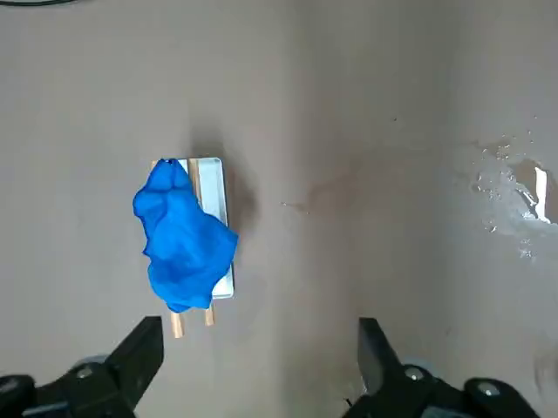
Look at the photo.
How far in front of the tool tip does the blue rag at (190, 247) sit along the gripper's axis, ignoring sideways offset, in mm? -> 257
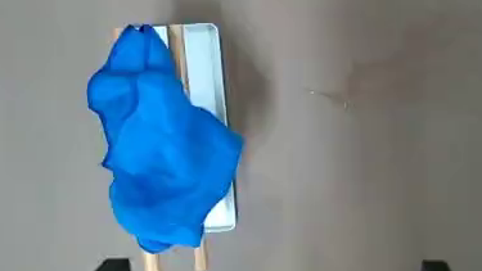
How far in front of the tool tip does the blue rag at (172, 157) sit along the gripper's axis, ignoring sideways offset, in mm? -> 255
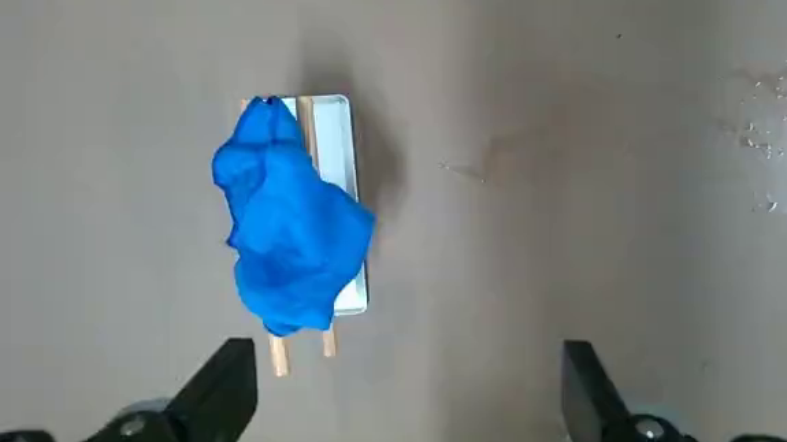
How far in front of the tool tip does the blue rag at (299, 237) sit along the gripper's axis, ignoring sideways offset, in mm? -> 262
